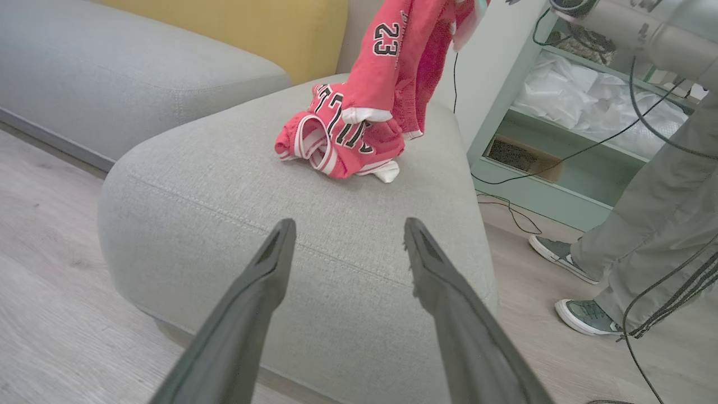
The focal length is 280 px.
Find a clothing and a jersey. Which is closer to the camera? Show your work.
Clothing: at (659, 226), depth ≈ 68.5 cm
Jersey: at (348, 149), depth ≈ 35.1 cm
Depths: 35.1 < 68.5
Answer: jersey
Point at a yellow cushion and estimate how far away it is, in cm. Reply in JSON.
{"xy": [285, 30], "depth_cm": 99.1}
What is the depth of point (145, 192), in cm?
32.9
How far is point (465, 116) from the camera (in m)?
1.417
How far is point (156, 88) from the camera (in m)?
0.579
